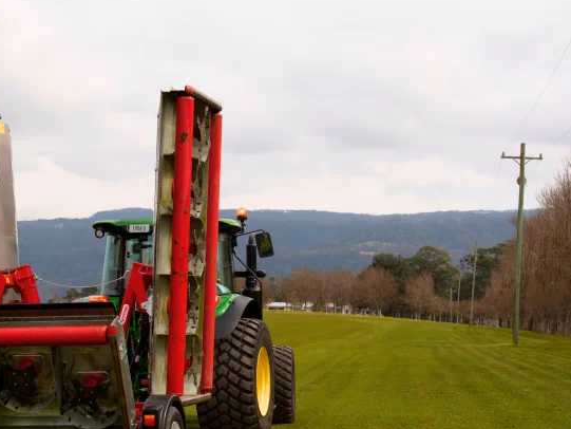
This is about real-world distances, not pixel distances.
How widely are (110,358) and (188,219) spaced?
1.72 metres

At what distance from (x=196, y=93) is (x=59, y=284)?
244 centimetres

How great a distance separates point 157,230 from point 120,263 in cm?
248

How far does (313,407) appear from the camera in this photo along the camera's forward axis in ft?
50.0

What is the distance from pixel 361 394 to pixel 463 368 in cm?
1003

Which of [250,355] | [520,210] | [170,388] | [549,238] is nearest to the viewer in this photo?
[170,388]

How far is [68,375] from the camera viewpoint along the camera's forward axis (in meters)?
7.84

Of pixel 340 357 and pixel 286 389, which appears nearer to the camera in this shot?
pixel 286 389

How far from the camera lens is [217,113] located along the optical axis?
9.88 meters

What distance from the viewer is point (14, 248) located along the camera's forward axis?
9.10 metres

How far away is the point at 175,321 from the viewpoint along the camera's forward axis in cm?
875

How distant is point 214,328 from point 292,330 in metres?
55.2

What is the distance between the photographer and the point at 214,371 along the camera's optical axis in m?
10.4

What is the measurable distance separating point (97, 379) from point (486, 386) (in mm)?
13974

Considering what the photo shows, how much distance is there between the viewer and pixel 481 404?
52.7 feet

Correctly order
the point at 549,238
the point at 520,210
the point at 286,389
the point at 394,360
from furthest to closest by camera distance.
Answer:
the point at 549,238, the point at 520,210, the point at 394,360, the point at 286,389

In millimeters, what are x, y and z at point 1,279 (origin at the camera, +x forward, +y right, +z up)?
(8679, -2778, -636)

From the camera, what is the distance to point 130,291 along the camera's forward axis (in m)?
9.01

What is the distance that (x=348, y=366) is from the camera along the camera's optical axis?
27.4 metres

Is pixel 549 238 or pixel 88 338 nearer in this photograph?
pixel 88 338

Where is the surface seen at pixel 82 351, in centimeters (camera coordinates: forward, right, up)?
(771, -175, -118)

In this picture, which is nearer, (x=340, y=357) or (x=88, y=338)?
(x=88, y=338)

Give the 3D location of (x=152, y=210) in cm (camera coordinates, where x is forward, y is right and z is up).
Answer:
(927, -138, 4)
